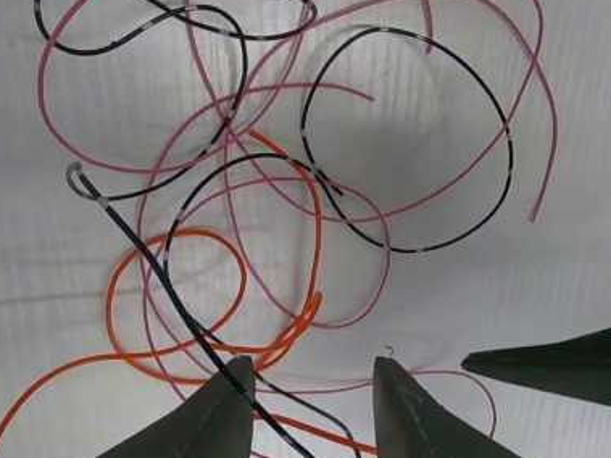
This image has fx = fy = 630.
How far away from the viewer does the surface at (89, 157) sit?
8.1in
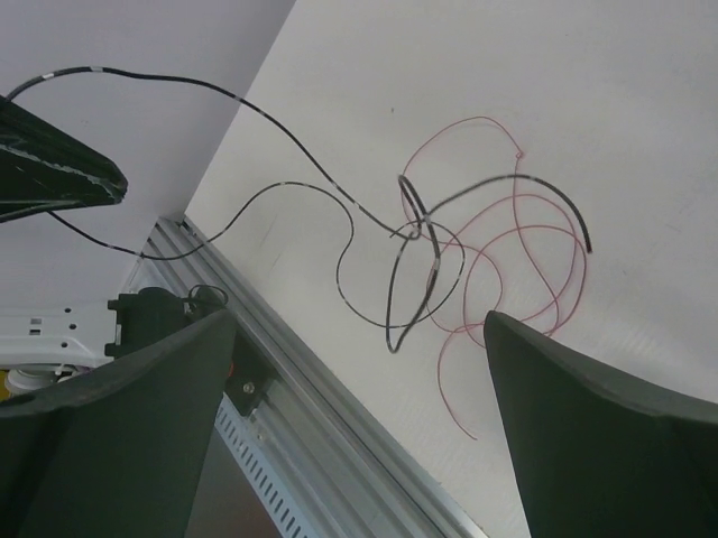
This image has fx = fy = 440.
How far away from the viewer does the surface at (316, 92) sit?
22.6in
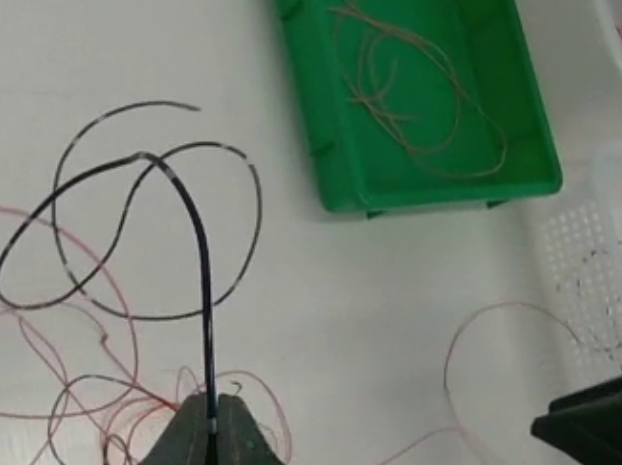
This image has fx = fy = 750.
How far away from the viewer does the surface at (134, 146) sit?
22.0in
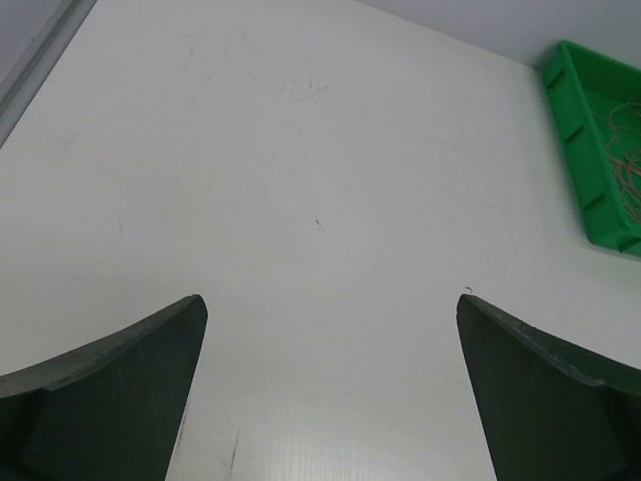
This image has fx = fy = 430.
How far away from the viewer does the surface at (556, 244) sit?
20.9in
